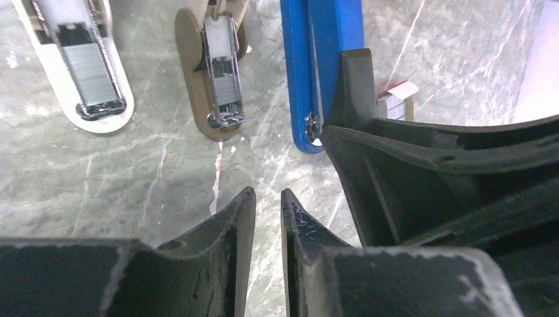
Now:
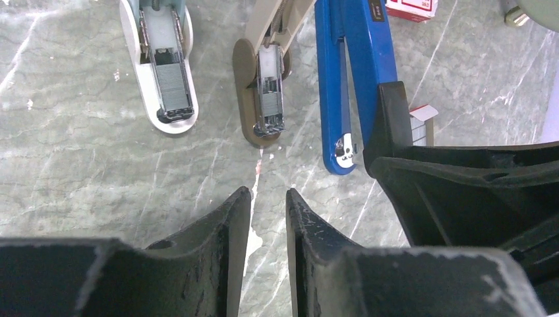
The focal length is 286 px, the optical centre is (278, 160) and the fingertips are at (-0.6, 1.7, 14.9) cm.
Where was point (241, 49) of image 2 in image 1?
[183, 23]
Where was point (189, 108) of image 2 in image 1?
[118, 101]
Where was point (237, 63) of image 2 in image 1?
[181, 40]
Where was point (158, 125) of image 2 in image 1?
[80, 124]
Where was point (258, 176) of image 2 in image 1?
[218, 173]
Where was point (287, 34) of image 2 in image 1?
[240, 2]
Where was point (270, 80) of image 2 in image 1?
[224, 60]
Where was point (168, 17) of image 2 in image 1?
out of view
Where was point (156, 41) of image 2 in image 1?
[57, 14]
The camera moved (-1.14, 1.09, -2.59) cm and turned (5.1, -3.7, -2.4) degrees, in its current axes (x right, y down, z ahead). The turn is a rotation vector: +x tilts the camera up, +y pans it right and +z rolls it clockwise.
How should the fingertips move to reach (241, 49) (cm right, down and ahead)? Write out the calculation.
Same point in image 1: (183, 23)
Lens distortion: small
Without the rotation = (183, 23) rotated by (-5.1, 3.7, 2.4) degrees = (211, 52)
Parallax in x = 211 - 241 = -30 px
Pixels from centre = 211 - 278 = -67 px
Depth = (focal length * move right - pixels from centre * move ahead) / parallax = (286 * (-1.14) - (-67) * (-2.59)) / (-30) = (-326.04 - 173.53) / (-30) = -499.57 / (-30) = 16.7 cm
Right of the camera = (x - centre x) * depth / focal length = (241 - 278) * 16.7 / 286 = -2.2 cm
Down from the camera = (y - centre y) * depth / focal length = (49 - 160) * 16.7 / 286 = -6.5 cm
Offset = (right, down, depth) - fingertips = (-2.2, -6.5, 16.7) - (-0.6, 1.7, 14.9) = (-1.6, -8.2, 1.8) cm
Between the fingers? no
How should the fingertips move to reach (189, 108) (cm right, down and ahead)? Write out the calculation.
Same point in image 1: (118, 101)
Lens distortion: small
Without the rotation = (118, 101) rotated by (-5.1, 3.7, 2.4) degrees = (146, 123)
Parallax in x = 146 - 189 = -43 px
Pixels from centre = 146 - 278 = -132 px
Depth = (focal length * move right - pixels from centre * move ahead) / parallax = (286 * (-1.14) - (-132) * (-2.59)) / (-43) = (-326.04 - 341.88) / (-43) = -667.92 / (-43) = 15.5 cm
Right of the camera = (x - centre x) * depth / focal length = (189 - 278) * 15.5 / 286 = -4.8 cm
Down from the camera = (y - centre y) * depth / focal length = (108 - 160) * 15.5 / 286 = -2.8 cm
Offset = (right, down, depth) - fingertips = (-4.8, -2.8, 15.5) - (-0.6, 1.7, 14.9) = (-4.2, -4.5, 0.6) cm
Between the fingers? no
